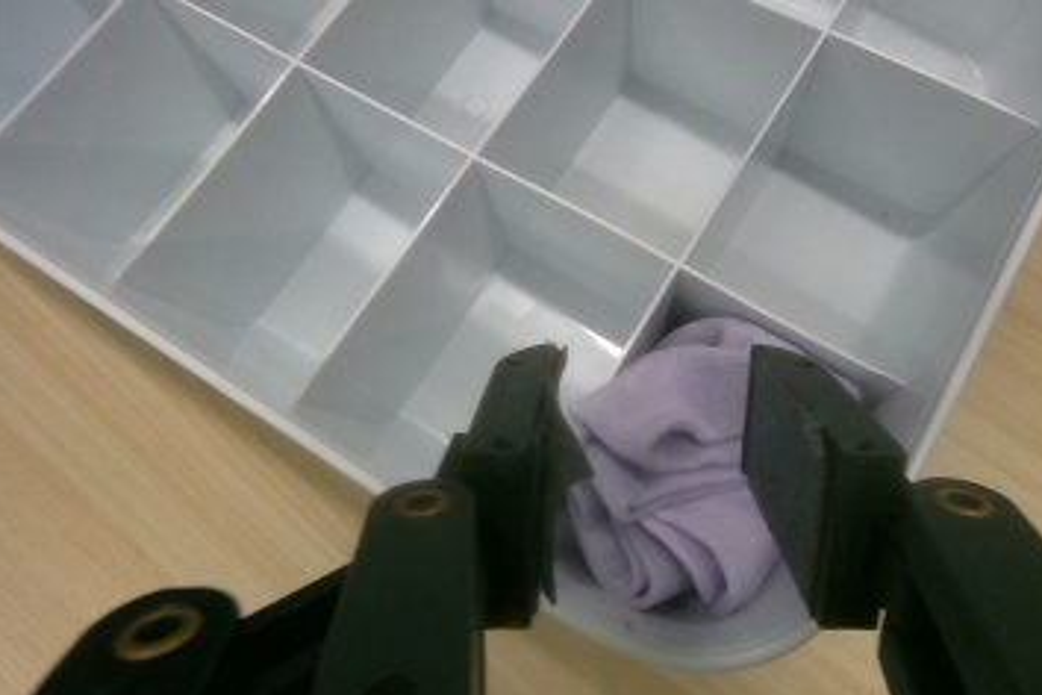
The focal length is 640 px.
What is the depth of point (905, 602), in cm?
6.7
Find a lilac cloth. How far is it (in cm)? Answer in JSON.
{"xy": [675, 537], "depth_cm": 14.2}
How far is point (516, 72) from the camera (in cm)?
23.5
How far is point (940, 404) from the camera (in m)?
0.120
